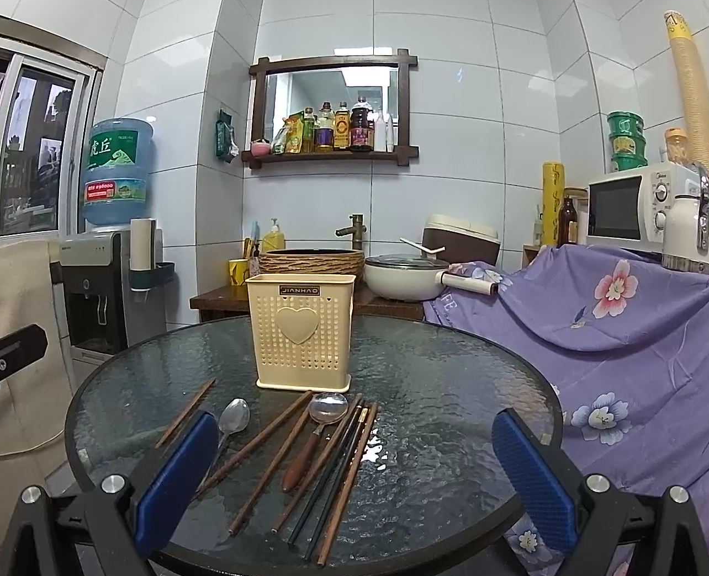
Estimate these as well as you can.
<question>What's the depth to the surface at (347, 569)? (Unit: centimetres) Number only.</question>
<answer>17.3</answer>
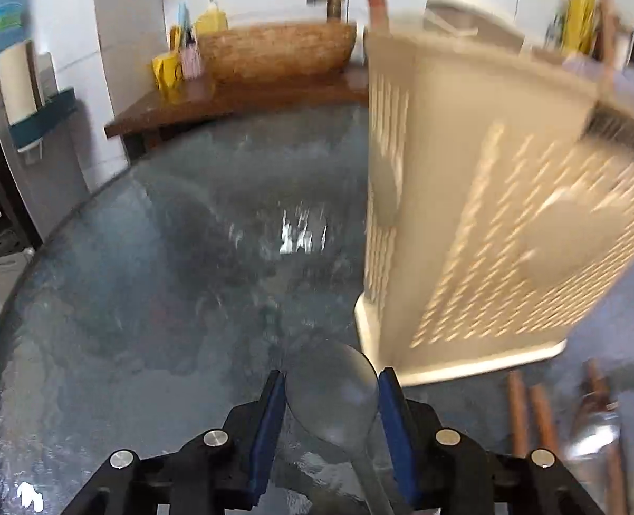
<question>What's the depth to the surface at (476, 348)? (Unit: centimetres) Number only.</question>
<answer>14.2</answer>
